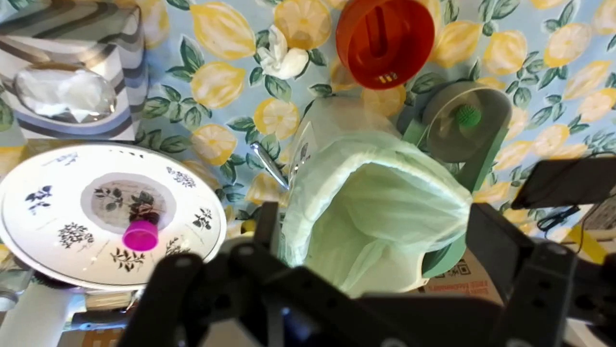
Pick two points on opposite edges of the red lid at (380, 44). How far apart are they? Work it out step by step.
Actual size ≈ 12.8 cm
Endpoints: (336, 44), (432, 44)
Size in pixels = 432 - 336 = 96 px
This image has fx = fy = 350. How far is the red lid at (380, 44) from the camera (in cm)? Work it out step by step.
Distance = focal length × actual size / size in pixels = 350 × 12.8 / 96 = 46.7 cm
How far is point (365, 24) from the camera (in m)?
0.492
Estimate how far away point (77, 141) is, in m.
0.461
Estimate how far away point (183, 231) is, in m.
0.670
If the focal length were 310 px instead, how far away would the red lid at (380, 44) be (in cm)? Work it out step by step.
Distance = focal length × actual size / size in pixels = 310 × 12.8 / 96 = 41.3 cm
